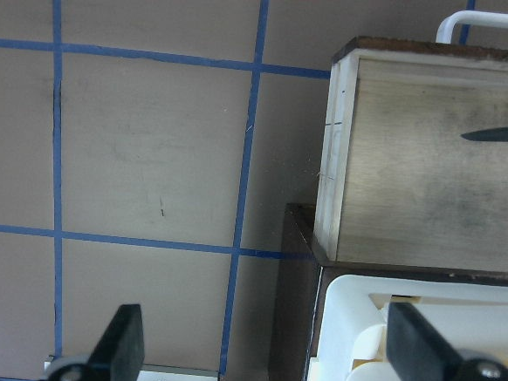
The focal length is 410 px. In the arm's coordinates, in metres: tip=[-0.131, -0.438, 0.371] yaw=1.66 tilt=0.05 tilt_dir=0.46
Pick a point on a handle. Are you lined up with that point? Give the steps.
Handle: pixel (466, 17)
Going straight down, the gripper lands at: (246, 166)
Gap right in the image: about 0.183 m
Gap up in the image: about 0.144 m
Image right, in the arm's axes = (cos(yaw), sin(yaw)) = (cos(1.66), sin(1.66)) = (-0.089, 0.996)
Image up, in the arm's axes = (-sin(yaw), cos(yaw)) = (-0.996, -0.089)
Move = gap right * image right + gap up * image up = 0.183 * (-0.089, 0.996) + 0.144 * (-0.996, -0.089) = (-0.160, 0.169) m
Target = tip + move = (-0.131, -0.438) + (-0.160, 0.169) = (-0.291, -0.269) m
Length of the move = sqrt((-0.160)^2 + 0.169^2) = 0.233 m
Lined up (within 0.02 m)? 0.233 >= 0.02, so no
